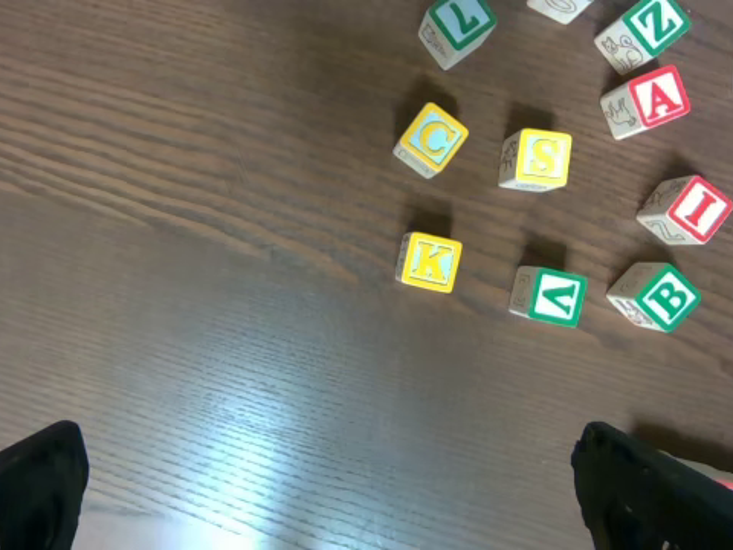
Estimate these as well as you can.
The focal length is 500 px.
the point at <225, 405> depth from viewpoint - 314 mm.
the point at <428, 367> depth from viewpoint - 323 mm.
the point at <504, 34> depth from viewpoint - 317 mm.
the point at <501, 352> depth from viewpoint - 327 mm.
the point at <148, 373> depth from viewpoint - 309 mm.
